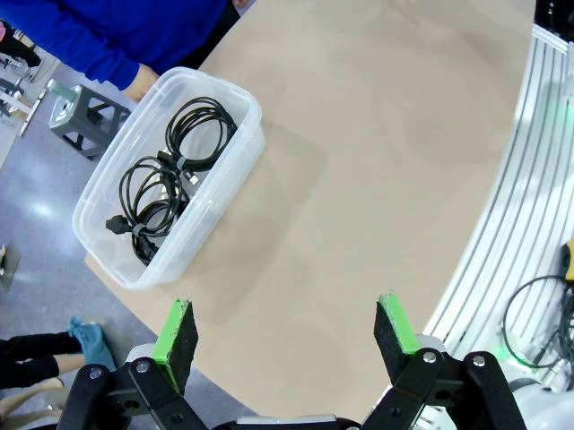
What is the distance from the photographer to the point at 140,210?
1.830 ft

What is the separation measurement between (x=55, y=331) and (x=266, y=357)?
1.98 m

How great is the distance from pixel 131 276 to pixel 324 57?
1.674 feet

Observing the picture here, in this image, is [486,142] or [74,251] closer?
[486,142]

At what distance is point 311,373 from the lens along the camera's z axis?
0.44m

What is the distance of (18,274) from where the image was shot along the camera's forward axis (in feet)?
6.12

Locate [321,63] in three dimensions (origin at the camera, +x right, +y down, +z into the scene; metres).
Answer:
(0.066, -0.292, 0.552)

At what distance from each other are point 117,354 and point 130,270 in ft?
4.56

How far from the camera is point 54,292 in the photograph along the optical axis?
172.6cm

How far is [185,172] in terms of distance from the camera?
0.51 metres

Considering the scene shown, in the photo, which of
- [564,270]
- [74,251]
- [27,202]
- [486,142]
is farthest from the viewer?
[27,202]

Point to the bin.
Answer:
[239,157]

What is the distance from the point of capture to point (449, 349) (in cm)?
52.1

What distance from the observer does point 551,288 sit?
487mm

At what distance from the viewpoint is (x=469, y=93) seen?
1.544 feet

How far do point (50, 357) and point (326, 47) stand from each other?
5.434ft

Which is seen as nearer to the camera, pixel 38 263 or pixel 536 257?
pixel 536 257

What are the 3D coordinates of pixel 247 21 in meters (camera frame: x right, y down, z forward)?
(-0.087, -0.442, 0.625)
